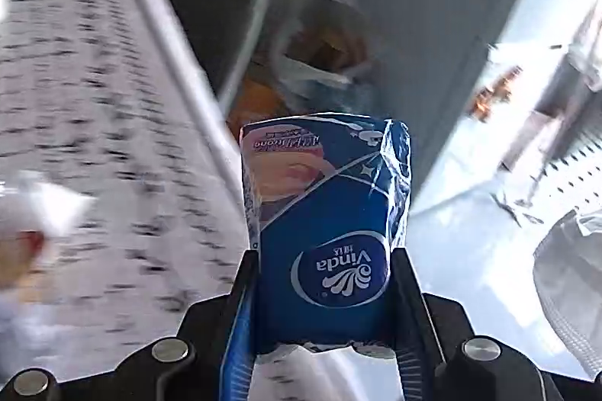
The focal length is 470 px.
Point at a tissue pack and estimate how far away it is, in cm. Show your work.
Position in the image: (324, 181)
Edge pixels: (249, 236), (405, 227)
Size in the image = √((405 − 249)² + (236 − 227)²) = 156 px
Physical size ≈ 3.8 cm
Distance from the camera = focal length × physical size / size in the image = 470 × 3.8 / 156 = 11.4 cm
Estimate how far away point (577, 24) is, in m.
1.173
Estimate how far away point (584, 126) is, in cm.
174.0
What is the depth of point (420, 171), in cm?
123.5
